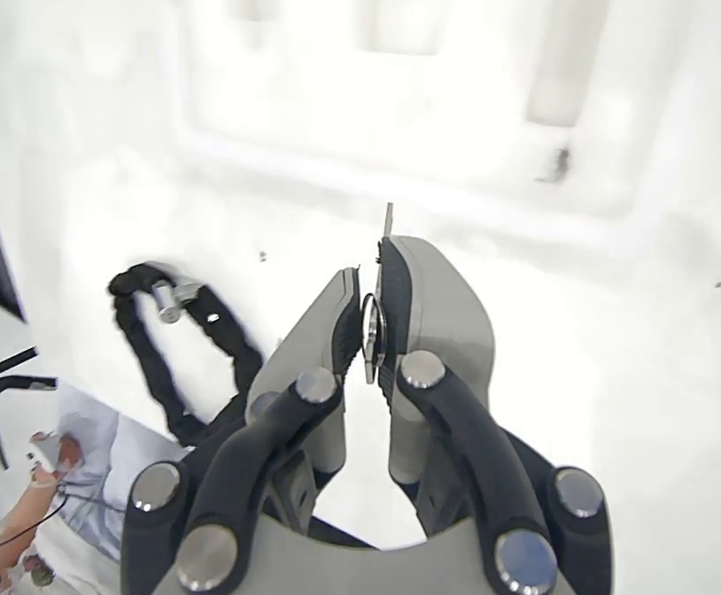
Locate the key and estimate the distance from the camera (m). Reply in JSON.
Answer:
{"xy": [370, 336], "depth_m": 0.114}

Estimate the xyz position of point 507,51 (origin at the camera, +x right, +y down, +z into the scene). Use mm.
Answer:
(69, -117, 187)

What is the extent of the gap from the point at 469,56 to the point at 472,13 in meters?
0.02

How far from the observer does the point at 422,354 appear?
8.8cm

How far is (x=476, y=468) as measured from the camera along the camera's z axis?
7.0cm

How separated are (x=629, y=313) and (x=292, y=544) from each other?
240 millimetres

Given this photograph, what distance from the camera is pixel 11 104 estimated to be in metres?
0.45

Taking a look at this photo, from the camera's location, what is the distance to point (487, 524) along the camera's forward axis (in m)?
0.06

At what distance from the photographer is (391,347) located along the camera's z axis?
0.11 meters

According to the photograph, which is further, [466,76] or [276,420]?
[466,76]

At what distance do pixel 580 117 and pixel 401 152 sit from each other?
9.3 cm

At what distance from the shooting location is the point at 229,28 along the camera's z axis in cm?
25.0

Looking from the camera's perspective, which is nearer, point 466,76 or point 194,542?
point 194,542

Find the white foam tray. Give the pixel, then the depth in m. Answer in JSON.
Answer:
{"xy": [448, 171], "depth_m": 0.222}

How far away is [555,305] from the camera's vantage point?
255 millimetres

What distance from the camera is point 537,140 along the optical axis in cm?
19.6

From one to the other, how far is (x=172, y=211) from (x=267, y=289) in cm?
12.0

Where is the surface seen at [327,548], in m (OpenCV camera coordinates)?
(-0.005, 0.036, 0.063)
